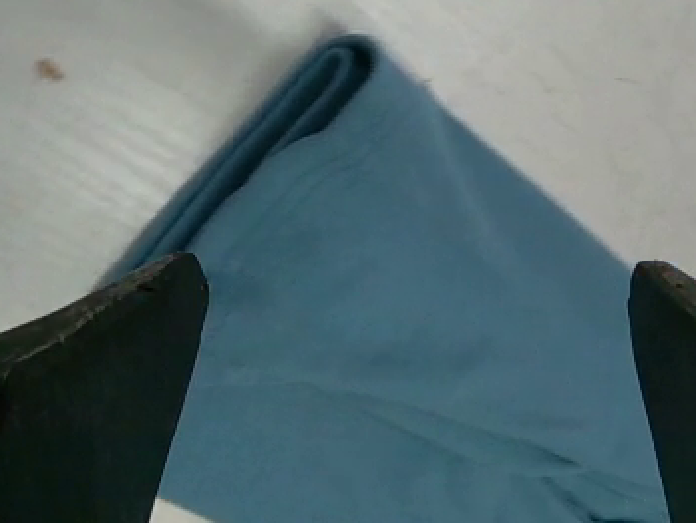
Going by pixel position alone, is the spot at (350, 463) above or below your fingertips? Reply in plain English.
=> In the picture, the spot at (350, 463) is below the fingertips.
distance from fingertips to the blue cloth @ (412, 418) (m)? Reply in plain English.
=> The gap is 0.164 m.
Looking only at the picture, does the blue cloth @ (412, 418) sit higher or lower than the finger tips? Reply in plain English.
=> In the picture, the blue cloth @ (412, 418) appears lower than the finger tips.
